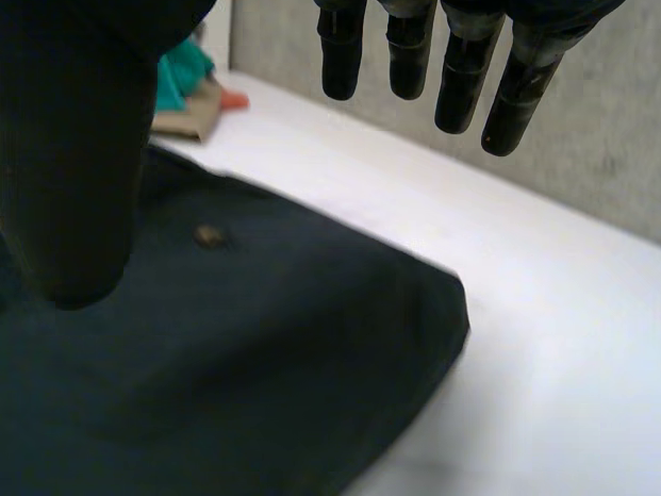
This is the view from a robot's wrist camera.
**In three-dimensional space, how far apart are point column 649, row 362 and point column 543, row 298?**
8.8 cm

**In three-dimensional space, how far apart are point column 502, row 175 and point column 455, row 445?**
51.2 cm

**In three-dimensional space, how far apart are point column 534, row 486 and point column 409, row 444?**
6.8 cm

